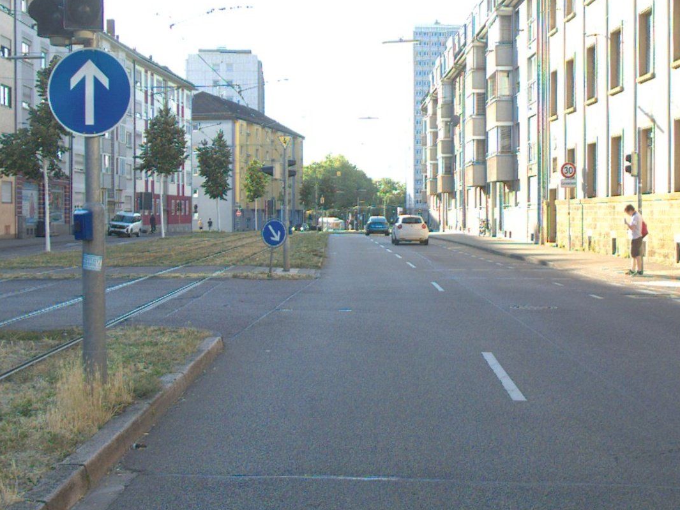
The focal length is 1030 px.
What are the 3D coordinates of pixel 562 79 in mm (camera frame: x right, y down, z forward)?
(9111, -6869, 41856)

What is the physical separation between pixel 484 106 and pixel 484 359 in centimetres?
5336

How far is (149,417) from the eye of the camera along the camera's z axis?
24.1 ft

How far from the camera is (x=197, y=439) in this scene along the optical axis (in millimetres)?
7134

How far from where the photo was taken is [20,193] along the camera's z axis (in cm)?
6509

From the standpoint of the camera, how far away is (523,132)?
4999 centimetres

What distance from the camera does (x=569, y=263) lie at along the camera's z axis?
102ft

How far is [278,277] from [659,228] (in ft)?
39.6

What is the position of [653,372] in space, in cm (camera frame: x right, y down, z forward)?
(313, 112, 1027)

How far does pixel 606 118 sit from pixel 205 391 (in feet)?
94.7

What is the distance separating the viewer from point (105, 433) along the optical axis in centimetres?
678

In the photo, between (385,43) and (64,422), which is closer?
(64,422)

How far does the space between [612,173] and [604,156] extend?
2.85ft

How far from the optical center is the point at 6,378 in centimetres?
920

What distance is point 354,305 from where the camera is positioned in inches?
671

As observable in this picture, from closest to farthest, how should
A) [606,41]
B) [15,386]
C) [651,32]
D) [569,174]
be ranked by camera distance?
[15,386], [651,32], [606,41], [569,174]

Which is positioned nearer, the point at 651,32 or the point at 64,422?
the point at 64,422

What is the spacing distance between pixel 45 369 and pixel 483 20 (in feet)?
191

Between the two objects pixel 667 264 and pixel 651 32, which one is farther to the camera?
pixel 651 32

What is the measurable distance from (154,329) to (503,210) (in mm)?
45428

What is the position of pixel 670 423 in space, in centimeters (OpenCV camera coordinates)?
(251, 121, 779)

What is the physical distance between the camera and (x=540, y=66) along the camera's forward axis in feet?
151

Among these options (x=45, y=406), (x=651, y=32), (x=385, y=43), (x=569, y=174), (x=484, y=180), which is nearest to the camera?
(x=45, y=406)
